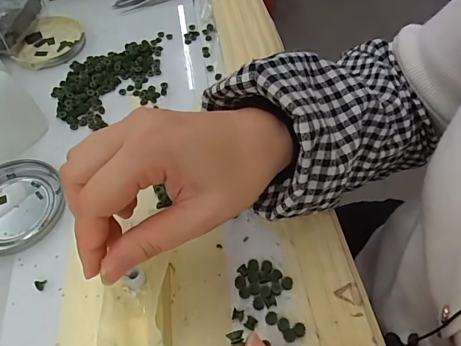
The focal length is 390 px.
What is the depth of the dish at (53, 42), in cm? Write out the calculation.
Endpoints: (16, 44), (84, 44)
True size ≈ 7.4 cm
Size in pixels = 84 - 16 = 68 px
Distance = focal length × true size / size in pixels = 390 × 7.4 / 68 = 42.4 cm
